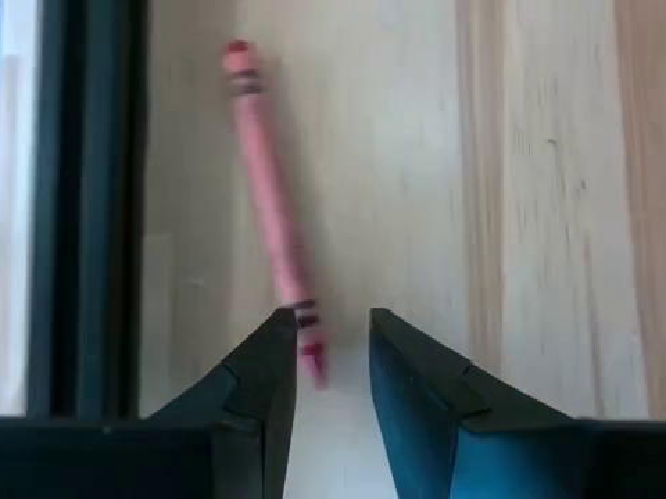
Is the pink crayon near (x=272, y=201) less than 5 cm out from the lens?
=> No.
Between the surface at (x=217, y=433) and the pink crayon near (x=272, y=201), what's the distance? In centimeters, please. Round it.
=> 8
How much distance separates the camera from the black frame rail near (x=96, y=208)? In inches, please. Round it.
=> 4
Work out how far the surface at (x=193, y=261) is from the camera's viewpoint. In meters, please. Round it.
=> 0.11
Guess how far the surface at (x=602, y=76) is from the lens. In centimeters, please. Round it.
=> 12
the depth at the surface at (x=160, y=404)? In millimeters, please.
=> 105
